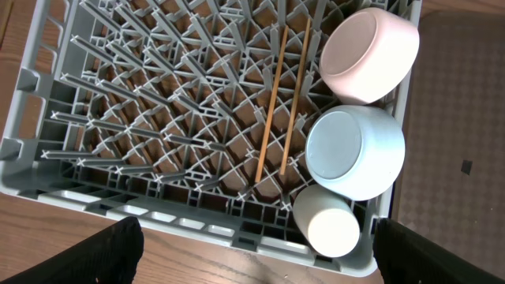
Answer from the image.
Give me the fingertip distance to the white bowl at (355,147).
20.9cm
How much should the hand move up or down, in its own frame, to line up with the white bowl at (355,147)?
5.2cm down
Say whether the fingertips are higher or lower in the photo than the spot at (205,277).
higher
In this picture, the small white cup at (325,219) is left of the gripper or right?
right
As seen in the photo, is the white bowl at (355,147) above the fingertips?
yes
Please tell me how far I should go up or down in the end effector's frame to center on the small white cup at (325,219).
12.8cm down
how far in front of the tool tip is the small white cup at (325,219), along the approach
14.5cm
